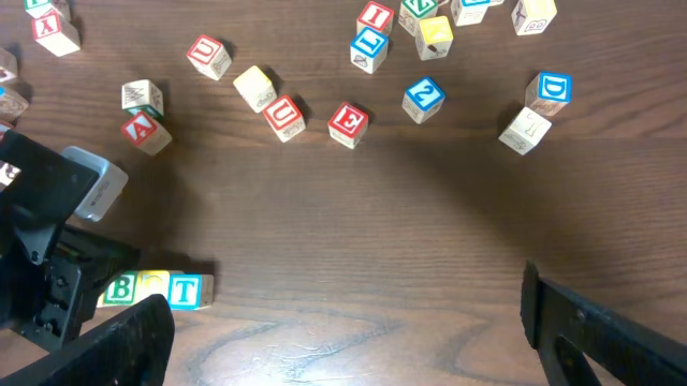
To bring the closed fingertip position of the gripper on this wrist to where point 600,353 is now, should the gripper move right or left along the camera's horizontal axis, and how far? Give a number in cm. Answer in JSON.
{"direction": "right", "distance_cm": 5.2}

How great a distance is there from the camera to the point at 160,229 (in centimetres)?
35.7

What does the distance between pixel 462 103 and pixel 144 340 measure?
1.207 ft

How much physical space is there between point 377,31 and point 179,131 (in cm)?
24.0

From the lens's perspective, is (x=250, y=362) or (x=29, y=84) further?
(x=29, y=84)

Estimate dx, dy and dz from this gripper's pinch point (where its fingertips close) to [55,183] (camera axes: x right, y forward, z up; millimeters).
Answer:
(-182, 126, 40)

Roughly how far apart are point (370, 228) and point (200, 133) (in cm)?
21.2

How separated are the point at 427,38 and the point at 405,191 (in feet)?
0.53

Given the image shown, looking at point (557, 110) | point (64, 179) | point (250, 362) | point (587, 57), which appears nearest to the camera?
point (64, 179)

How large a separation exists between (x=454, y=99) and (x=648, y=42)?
9.02 inches

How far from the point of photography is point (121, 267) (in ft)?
1.00

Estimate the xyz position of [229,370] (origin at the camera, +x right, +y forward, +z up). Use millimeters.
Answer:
(-103, 322, -166)

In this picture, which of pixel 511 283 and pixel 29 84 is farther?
pixel 29 84

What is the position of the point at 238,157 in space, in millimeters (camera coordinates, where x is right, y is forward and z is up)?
(-108, 372, 37)

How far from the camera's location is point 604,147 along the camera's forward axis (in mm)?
357

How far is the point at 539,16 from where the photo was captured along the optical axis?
36.7cm

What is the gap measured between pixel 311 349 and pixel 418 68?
1.028 ft

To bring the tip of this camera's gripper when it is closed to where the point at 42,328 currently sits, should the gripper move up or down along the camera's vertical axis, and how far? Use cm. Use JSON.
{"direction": "down", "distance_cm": 5.7}

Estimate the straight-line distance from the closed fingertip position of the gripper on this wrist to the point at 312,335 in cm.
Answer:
25.3

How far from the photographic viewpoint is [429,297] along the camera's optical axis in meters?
0.33

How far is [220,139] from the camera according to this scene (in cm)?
37.8

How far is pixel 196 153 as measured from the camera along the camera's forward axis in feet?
1.23

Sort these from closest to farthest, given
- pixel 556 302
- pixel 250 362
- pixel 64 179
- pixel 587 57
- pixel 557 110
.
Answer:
1. pixel 556 302
2. pixel 64 179
3. pixel 250 362
4. pixel 557 110
5. pixel 587 57

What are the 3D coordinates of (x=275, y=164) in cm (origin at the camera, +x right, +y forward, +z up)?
(-6.8, 36.8, 2.8)

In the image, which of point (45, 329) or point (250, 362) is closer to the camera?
point (45, 329)

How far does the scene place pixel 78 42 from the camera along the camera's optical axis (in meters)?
0.42

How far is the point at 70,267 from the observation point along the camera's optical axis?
0.22 meters
